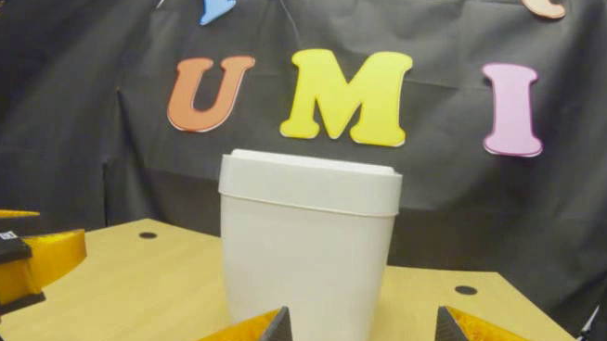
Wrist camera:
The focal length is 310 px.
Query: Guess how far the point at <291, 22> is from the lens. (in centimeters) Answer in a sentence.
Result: The point at <291, 22> lies at roughly 88.0 centimeters from the camera.
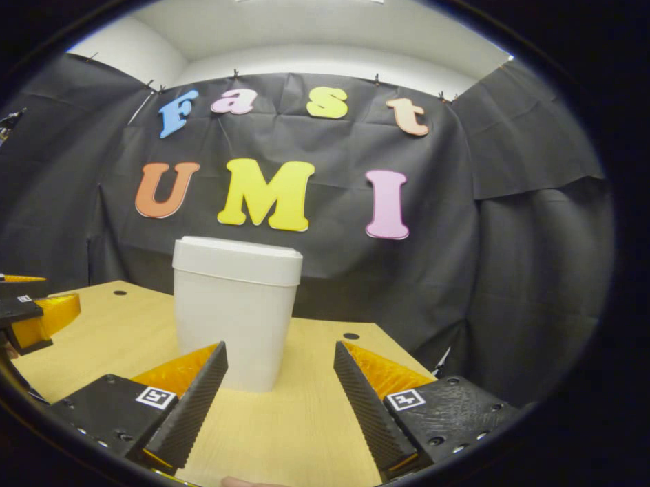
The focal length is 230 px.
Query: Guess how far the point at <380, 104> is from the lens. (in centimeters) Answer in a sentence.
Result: The point at <380, 104> lies at roughly 85.8 centimeters from the camera.
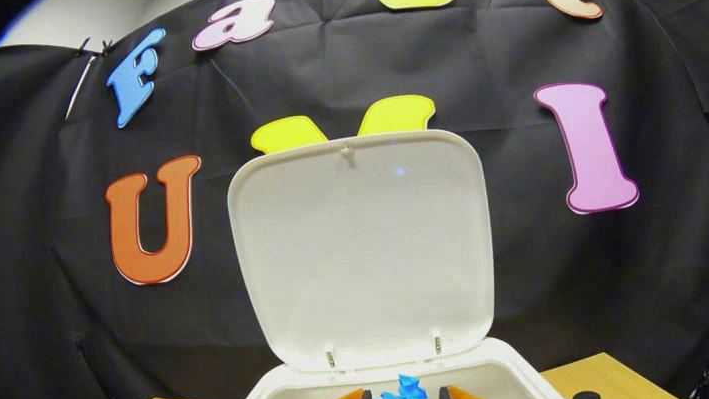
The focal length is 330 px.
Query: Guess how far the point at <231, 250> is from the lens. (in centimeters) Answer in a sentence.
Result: The point at <231, 250> lies at roughly 54.9 centimeters from the camera.
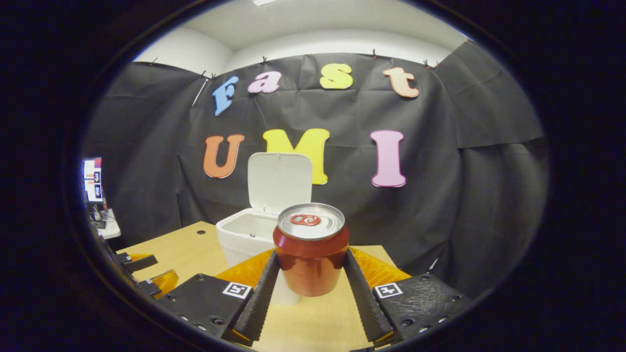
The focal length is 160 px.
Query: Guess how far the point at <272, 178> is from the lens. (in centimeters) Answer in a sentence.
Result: The point at <272, 178> lies at roughly 44.4 centimeters from the camera.
